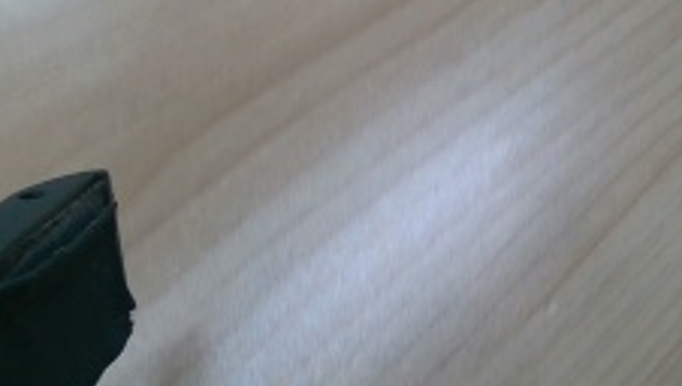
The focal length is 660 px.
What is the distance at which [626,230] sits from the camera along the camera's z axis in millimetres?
135

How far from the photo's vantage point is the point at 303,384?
0.394 feet

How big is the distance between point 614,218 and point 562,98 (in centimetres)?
3.3

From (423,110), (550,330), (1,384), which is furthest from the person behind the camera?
(423,110)

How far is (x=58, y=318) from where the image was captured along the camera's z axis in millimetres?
78

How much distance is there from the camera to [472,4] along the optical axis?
0.546ft

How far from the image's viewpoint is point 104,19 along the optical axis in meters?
0.16

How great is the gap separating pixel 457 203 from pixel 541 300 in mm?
27

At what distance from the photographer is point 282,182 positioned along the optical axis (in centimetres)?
14.0

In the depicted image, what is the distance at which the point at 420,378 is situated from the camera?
0.12 metres

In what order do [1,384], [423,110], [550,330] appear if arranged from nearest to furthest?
1. [1,384]
2. [550,330]
3. [423,110]

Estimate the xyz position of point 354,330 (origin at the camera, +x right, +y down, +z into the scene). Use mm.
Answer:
(3, 26, 125)

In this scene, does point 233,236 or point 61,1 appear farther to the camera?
point 61,1

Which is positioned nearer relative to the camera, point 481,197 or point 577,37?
point 481,197

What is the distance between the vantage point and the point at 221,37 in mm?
159

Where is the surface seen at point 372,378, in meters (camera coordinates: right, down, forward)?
(0.006, 0.035, 0.121)

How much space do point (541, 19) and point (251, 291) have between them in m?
0.10

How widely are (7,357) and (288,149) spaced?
3.26 inches

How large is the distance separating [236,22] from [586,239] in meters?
0.10

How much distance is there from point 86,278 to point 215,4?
9.8 centimetres

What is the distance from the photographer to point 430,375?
122 mm

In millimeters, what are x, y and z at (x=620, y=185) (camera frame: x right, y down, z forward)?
(62, -2, 141)

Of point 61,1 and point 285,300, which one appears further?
point 61,1
